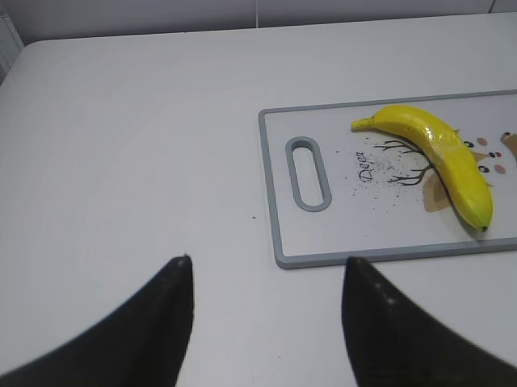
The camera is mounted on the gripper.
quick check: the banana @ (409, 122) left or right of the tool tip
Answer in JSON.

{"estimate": "right"}

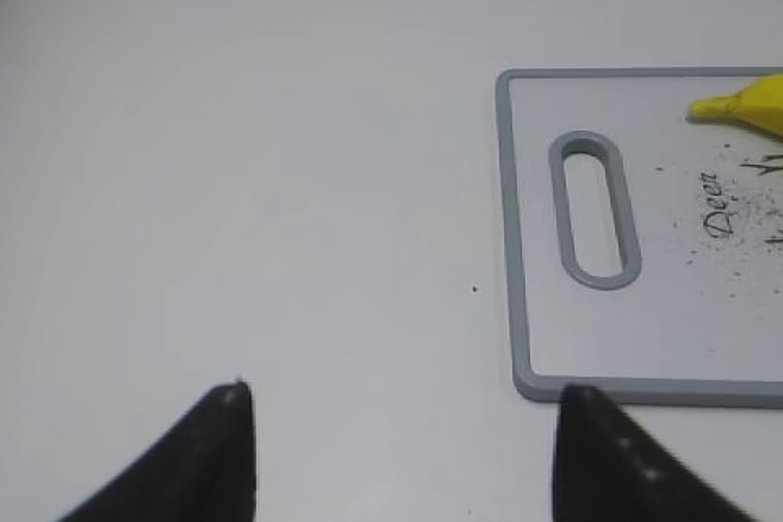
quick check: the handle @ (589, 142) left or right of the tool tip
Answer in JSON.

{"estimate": "right"}

